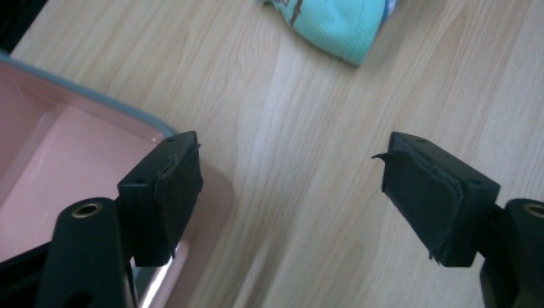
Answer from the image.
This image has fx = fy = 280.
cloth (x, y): (332, 22)
